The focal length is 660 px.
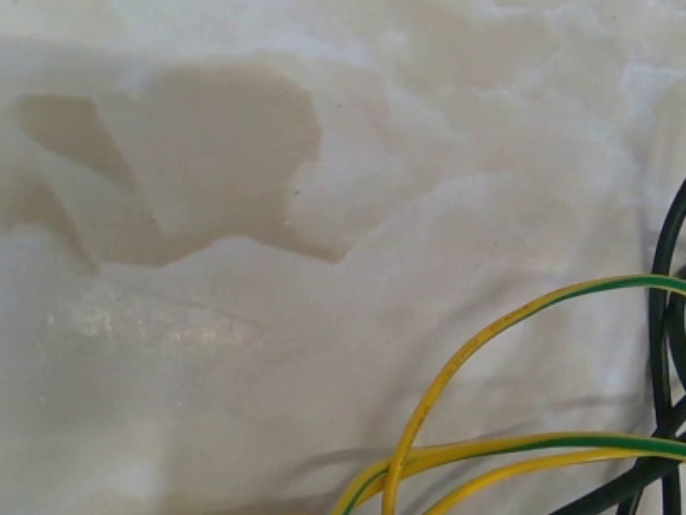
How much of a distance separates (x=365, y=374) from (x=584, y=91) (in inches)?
2.73

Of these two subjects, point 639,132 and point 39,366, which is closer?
point 39,366

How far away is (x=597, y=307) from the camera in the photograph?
0.419 ft

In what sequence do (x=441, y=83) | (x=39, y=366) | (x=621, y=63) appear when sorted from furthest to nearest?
1. (x=621, y=63)
2. (x=441, y=83)
3. (x=39, y=366)

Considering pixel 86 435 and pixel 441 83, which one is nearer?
pixel 86 435

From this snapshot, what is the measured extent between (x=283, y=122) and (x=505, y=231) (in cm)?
4.5

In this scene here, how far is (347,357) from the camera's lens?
0.097m

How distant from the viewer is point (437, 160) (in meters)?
0.108

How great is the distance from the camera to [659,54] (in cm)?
14.0

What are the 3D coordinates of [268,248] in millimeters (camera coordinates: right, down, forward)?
(-10, -1, 91)

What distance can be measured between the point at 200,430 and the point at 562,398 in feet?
0.229

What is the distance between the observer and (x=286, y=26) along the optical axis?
0.094 meters

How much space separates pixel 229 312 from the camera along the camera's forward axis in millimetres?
88

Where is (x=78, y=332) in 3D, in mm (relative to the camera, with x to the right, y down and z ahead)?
(-32, 9, 77)

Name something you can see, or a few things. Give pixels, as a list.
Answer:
- yellow cable (510, 312)

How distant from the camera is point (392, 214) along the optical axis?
4.04 inches

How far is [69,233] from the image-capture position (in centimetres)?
7.7

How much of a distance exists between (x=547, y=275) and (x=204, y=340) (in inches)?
2.57
